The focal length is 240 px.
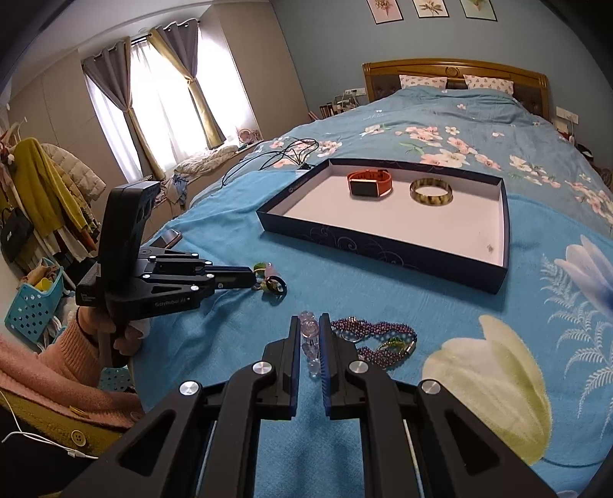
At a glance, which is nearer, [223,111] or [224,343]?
[224,343]

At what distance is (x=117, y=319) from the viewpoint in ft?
0.47

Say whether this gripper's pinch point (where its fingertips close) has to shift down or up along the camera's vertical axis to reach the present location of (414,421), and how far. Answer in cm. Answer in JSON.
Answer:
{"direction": "down", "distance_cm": 1.7}

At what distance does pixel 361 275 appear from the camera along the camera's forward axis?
0.715 ft

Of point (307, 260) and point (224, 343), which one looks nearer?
point (224, 343)

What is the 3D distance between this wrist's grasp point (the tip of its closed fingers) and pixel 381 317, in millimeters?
76

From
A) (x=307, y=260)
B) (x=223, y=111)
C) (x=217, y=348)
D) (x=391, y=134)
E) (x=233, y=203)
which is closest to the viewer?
(x=217, y=348)

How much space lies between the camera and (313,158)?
83.8 centimetres

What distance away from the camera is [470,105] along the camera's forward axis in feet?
3.40

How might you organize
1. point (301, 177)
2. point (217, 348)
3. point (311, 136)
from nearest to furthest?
point (217, 348)
point (301, 177)
point (311, 136)

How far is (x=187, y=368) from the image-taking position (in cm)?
18.7

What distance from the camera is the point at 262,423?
13.8cm

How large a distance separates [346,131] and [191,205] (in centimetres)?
81.4

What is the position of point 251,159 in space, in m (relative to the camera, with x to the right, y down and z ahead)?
(-0.261, -0.491, 0.995)

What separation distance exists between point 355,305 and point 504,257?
0.15m

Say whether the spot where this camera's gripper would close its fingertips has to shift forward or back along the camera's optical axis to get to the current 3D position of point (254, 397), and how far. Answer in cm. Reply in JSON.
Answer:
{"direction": "back", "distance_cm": 6.4}

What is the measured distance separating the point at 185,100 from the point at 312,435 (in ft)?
9.27

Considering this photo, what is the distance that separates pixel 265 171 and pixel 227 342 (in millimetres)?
448

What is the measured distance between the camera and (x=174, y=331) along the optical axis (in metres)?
0.23

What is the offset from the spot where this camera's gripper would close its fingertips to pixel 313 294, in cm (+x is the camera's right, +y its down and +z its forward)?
(0.5, -1.0, 8.9)

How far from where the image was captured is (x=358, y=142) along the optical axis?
671 mm

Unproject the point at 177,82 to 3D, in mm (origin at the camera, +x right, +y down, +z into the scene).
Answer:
(-1373, -1932, 1622)

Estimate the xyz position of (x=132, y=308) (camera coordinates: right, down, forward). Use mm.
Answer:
(-134, 33, 141)

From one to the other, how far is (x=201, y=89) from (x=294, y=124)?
1211mm

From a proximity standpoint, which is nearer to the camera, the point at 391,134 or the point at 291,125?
the point at 391,134

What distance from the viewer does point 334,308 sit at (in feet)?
0.65

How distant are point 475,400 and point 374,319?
0.340ft
